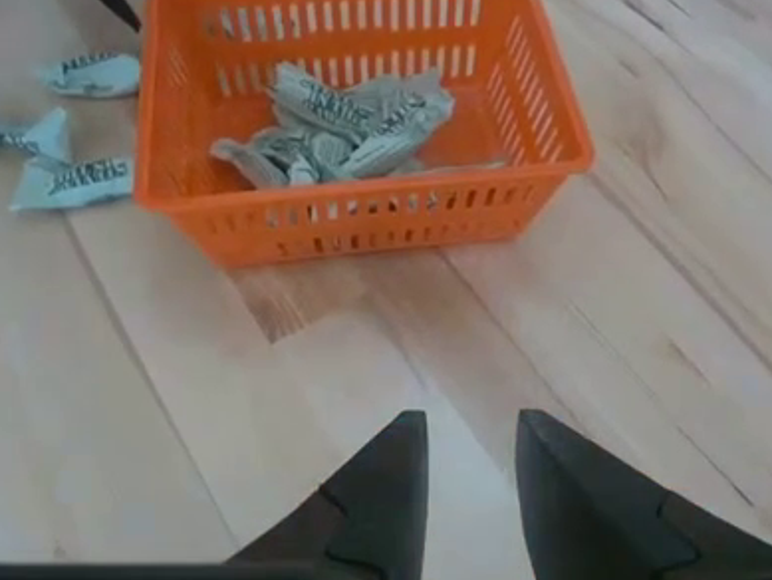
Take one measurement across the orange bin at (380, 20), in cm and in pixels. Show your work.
Physical size ~ 15.2 cm
Edge pixels: (139, 127), (574, 98)
Apparent size = sqrt((574 - 139)**2 + (127 - 98)**2) = 436 px
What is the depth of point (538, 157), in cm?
25.2
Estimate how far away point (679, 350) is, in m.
0.251
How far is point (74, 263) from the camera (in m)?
0.260
